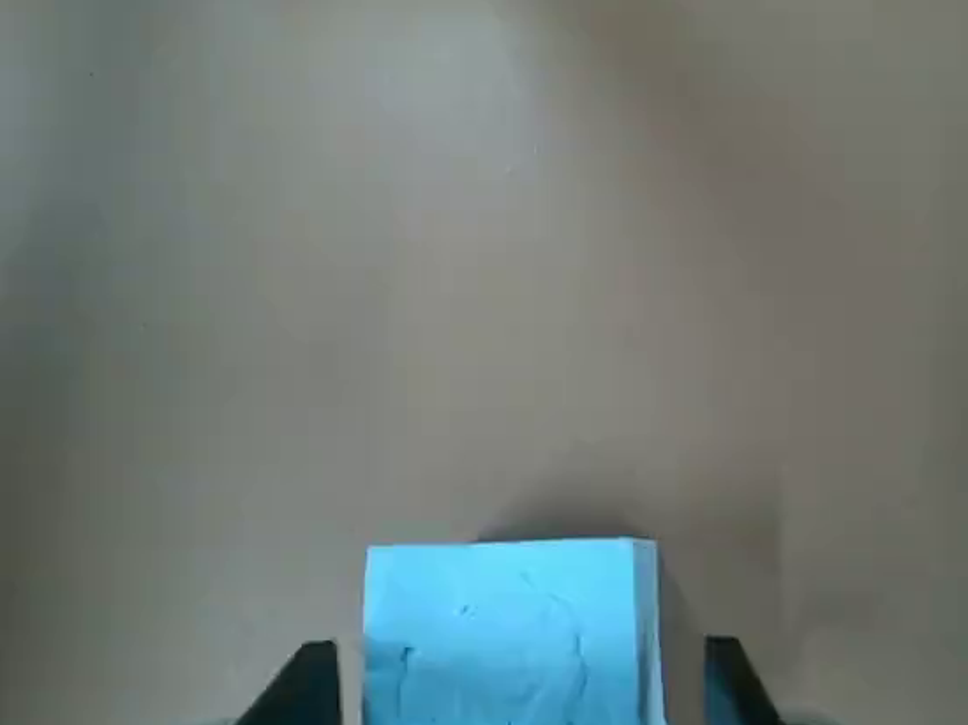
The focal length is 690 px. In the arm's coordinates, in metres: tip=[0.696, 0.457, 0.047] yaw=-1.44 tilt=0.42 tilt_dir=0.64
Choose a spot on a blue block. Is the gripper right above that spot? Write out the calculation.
Blue block: at (513, 690)
Where the gripper would land: (527, 649)
Error right in the picture ≈ 0.004 m
Error up in the picture ≈ -0.006 m
Picture right, in the arm's axes = (cos(yaw), sin(yaw)) = (cos(-1.44), sin(-1.44)) = (0.130, -0.991)
Picture up, in the arm's axes = (-sin(yaw), cos(yaw)) = (0.991, 0.130)
Move = error right × picture right + error up × picture up = 0.004 × (0.130, -0.991) + (-0.006) × (0.991, 0.130) = (-0.005, -0.005) m
Target = tip + move = (0.696, 0.457) + (-0.005, -0.005) = (0.691, 0.452) m
Length of the move = √((-0.005)² + (-0.005)²) = 0.007 m
Lined up (within 0.02 m)? 0.007 < 0.02, so yes
